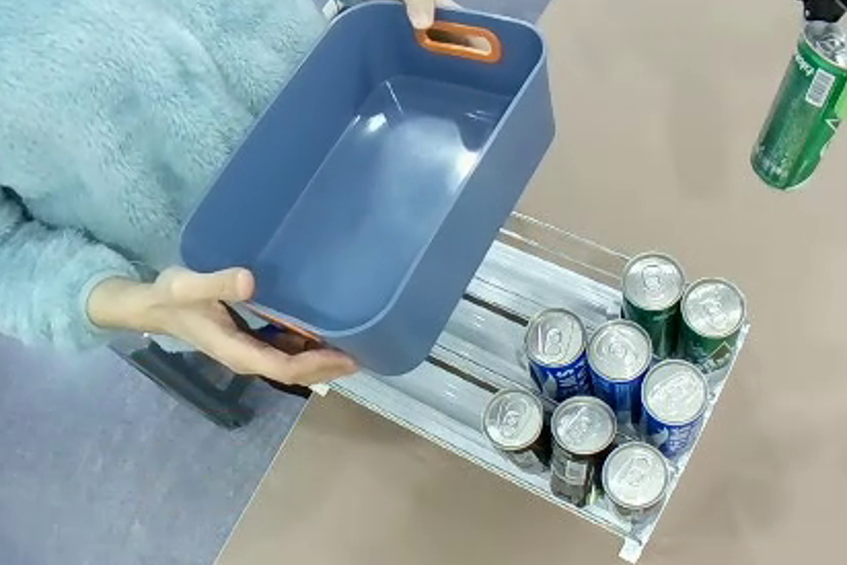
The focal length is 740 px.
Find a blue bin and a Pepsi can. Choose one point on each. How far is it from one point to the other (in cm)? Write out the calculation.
Blue bin: pixel (362, 202), depth ≈ 61.2 cm
Pepsi can: pixel (556, 335), depth ≈ 58.3 cm
Offset across the image ≈ 19.5 cm
Depth offset = 61.2 − 58.3 = 2.9 cm
Distance = √(offset across the image² + depth offset²) = √(19.5² + 2.9²) = 19.7 cm
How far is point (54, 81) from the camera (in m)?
0.487
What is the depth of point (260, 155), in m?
0.580
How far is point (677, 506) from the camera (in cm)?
64.8
